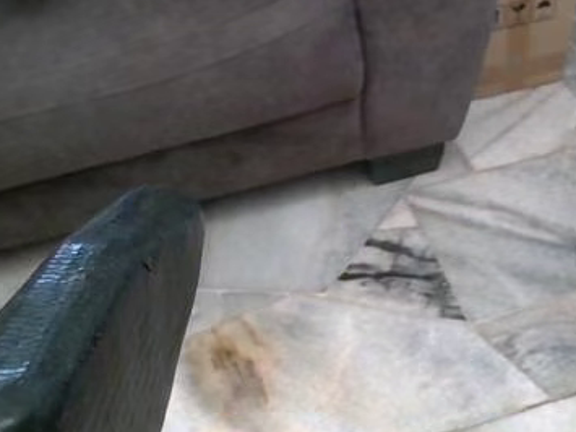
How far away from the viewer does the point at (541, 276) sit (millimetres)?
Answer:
Depth: 952 mm.
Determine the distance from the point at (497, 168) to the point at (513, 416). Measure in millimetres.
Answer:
457 mm or so.
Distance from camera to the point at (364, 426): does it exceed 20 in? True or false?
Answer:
true
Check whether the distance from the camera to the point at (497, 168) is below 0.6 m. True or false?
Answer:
false
